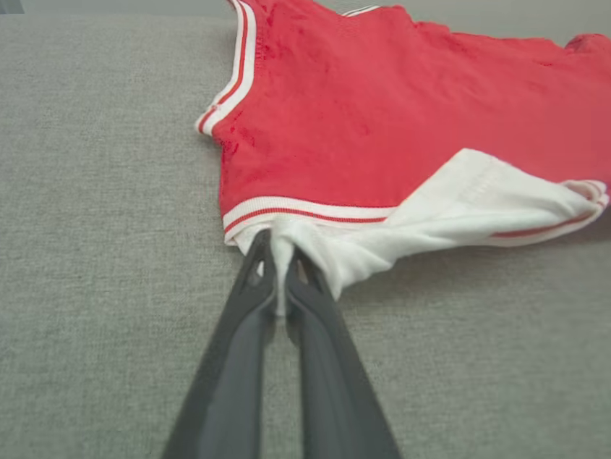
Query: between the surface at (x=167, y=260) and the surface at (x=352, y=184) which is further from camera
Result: The surface at (x=352, y=184).
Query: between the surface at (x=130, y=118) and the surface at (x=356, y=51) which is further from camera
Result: The surface at (x=356, y=51).
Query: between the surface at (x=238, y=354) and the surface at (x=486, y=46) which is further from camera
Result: The surface at (x=486, y=46).
